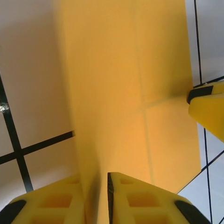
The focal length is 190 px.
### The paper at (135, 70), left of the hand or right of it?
right

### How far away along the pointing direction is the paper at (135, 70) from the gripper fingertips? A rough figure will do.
about 8 cm

